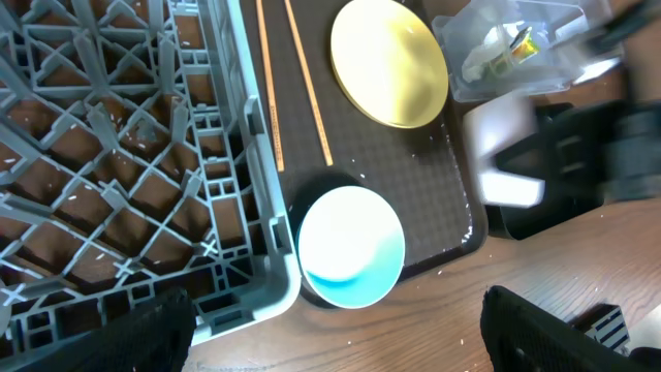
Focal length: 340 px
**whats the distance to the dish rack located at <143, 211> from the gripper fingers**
262mm.

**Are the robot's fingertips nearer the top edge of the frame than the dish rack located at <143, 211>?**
Nope.

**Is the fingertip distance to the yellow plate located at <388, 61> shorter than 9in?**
Nope.

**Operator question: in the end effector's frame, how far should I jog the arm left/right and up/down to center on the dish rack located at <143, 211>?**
169mm to the left, 78mm down.

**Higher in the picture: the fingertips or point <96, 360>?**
The fingertips.

